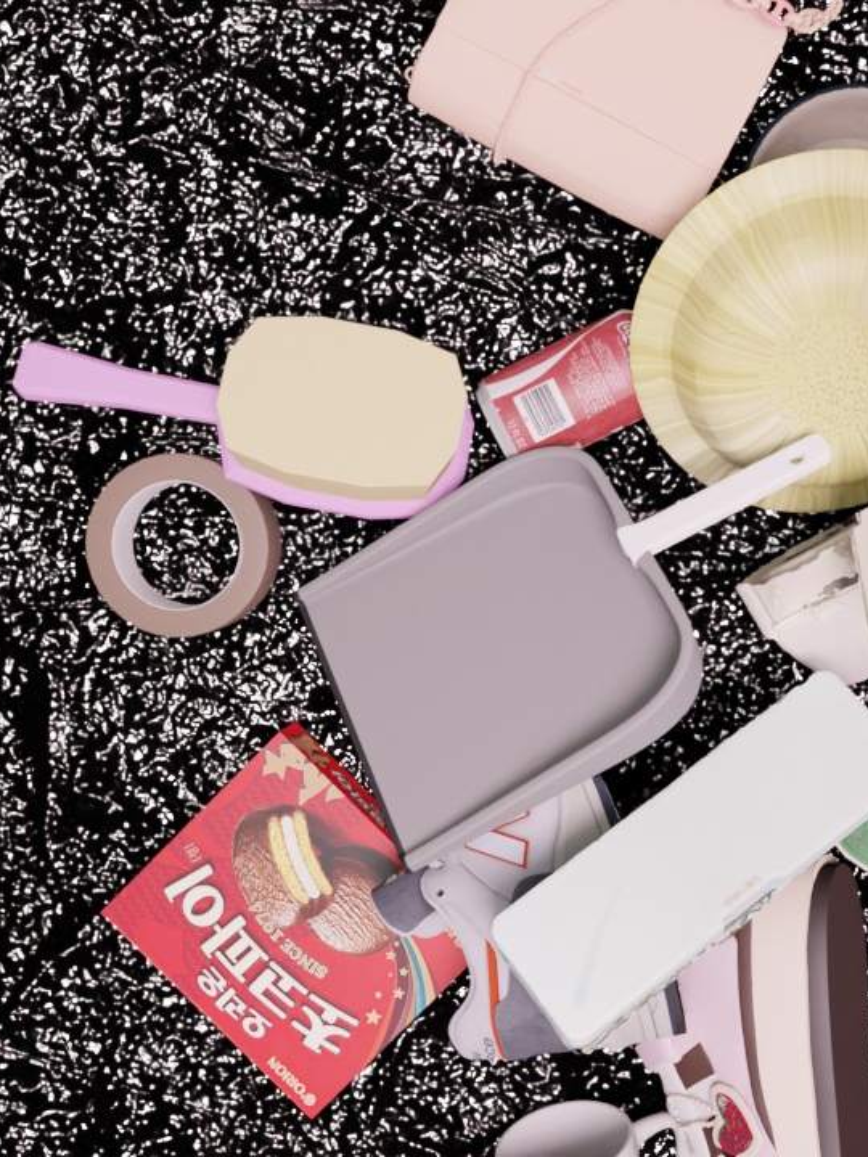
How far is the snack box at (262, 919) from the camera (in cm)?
77.1
